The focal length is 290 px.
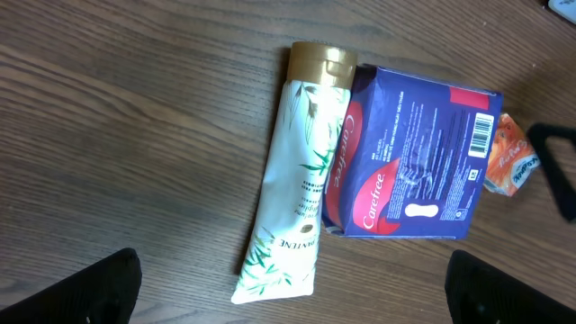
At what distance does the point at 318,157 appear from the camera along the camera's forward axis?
0.20 meters

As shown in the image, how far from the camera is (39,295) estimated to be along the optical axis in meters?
0.06

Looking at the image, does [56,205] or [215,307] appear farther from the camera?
[215,307]

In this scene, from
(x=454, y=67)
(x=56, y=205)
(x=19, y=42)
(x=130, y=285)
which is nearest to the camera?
(x=130, y=285)

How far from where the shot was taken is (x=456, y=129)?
0.693 ft

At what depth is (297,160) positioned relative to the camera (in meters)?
0.20

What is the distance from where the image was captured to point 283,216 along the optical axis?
21.6 centimetres

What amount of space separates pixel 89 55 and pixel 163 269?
0.558 ft

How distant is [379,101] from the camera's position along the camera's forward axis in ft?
0.64

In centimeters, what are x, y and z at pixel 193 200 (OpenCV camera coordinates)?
(-7.7, 3.0, 23.4)

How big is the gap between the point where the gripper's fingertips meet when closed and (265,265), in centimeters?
14.0

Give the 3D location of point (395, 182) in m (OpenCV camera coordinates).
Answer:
(0.076, 0.014, 0.208)

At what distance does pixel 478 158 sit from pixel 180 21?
0.796ft

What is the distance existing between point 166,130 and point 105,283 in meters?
0.16

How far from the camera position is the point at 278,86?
23.2 cm

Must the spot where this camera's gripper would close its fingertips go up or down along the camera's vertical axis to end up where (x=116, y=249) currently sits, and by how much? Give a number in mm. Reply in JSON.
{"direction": "down", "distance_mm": 34}

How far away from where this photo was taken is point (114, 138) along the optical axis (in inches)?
8.32

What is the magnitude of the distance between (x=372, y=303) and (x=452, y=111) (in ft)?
0.68

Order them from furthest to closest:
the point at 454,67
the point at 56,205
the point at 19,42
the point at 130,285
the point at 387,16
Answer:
the point at 454,67 > the point at 387,16 > the point at 56,205 > the point at 19,42 > the point at 130,285

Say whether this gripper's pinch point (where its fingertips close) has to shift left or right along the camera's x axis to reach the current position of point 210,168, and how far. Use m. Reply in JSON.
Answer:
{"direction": "left", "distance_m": 0.062}

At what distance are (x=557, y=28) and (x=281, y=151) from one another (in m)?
0.30

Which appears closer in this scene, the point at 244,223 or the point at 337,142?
the point at 337,142

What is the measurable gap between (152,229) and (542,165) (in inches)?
12.27

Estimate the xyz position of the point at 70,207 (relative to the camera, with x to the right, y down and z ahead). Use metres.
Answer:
(-0.162, 0.033, 0.214)

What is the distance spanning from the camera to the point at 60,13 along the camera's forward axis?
0.620ft

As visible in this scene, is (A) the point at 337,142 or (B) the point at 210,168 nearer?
(A) the point at 337,142

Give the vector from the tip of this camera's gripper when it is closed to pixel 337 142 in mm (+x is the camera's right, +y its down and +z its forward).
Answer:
(34, -48, 109)
